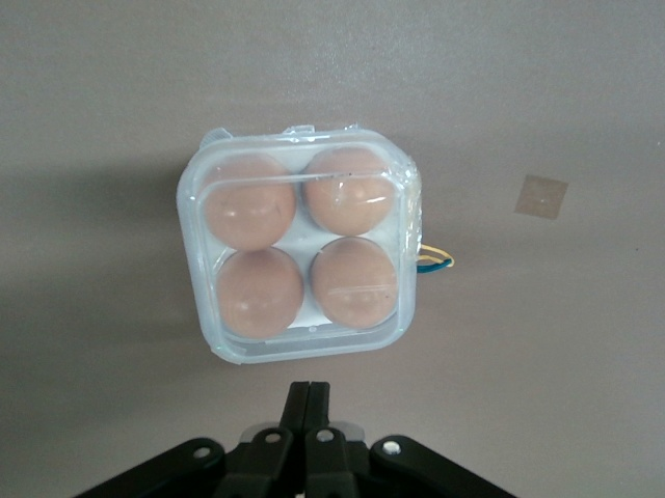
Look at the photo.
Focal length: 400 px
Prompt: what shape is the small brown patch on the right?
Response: It's roughly square.

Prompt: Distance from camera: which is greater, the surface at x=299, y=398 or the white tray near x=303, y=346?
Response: the white tray near x=303, y=346

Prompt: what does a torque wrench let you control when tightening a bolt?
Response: how much torque is applied

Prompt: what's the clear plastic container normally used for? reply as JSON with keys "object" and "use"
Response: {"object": "clear plastic container", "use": "holding and protecting eggs"}

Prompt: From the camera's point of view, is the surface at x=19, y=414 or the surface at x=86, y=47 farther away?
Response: the surface at x=19, y=414

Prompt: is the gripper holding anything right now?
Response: No, the jaws are closed with nothing between them.

